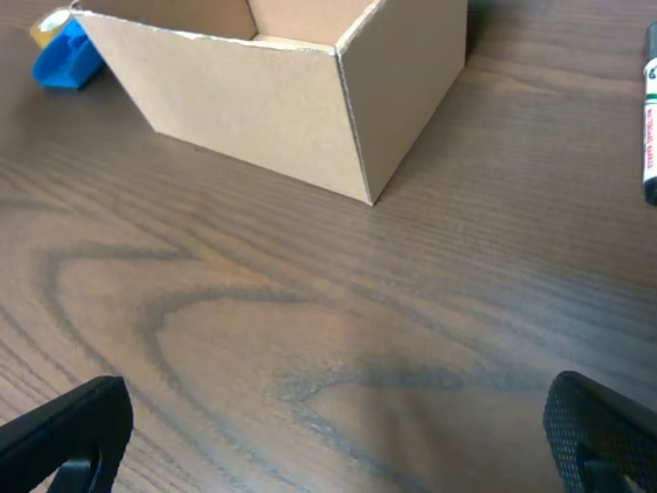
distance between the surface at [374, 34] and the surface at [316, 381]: 0.154 m.
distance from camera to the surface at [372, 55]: 0.192 m.
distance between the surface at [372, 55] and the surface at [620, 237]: 0.145 m.
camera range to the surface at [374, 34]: 0.187 m.
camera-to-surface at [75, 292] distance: 0.267 m.
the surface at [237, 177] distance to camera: 0.290 m.
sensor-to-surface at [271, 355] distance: 0.216 m.
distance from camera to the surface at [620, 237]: 0.209 m.
